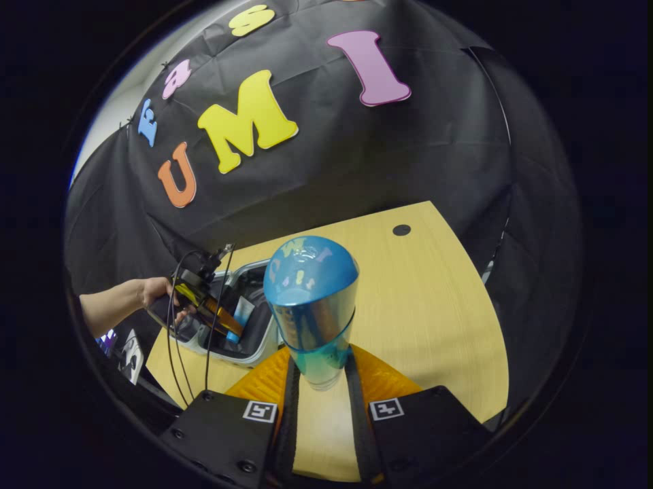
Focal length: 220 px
### If I'm looking through this camera, how far away is the shiny bottle at [311, 305]?
6.3 centimeters

### Please tell me the depth of the spot at pixel [495, 185] as seen from the camera.
68.6 centimeters

### Of the wooden table at [429, 305] and the spot at pixel [313, 304], which has the smaller depth?
the spot at pixel [313, 304]

### Of the spot at pixel [294, 210] and the spot at pixel [445, 391], which has the smaller depth?
the spot at pixel [445, 391]

### Depth difference? the spot at pixel [330, 145] vs. the spot at pixel [410, 372].
37.3 centimeters

### What is the depth value of the spot at pixel [404, 257]?
56.8 centimeters

